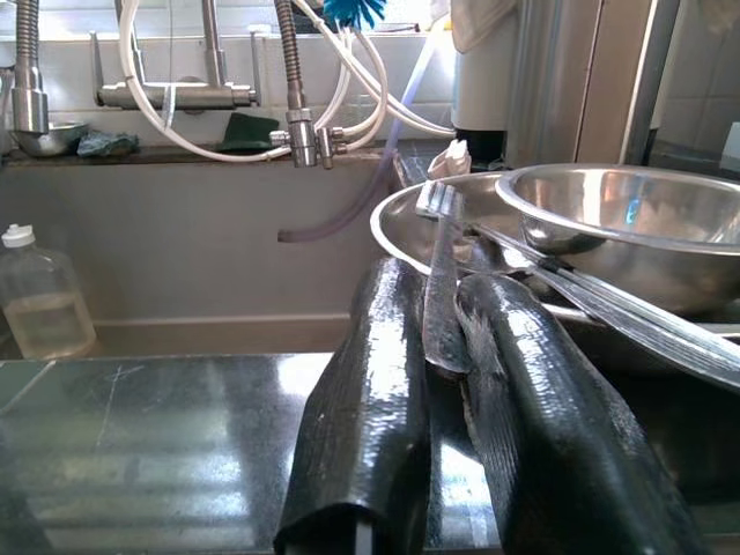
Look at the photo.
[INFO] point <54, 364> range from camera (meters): 0.169
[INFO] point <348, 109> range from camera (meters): 0.571
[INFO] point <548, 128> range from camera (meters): 0.372
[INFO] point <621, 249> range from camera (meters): 0.172
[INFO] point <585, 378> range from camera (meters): 0.063
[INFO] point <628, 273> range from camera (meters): 0.174
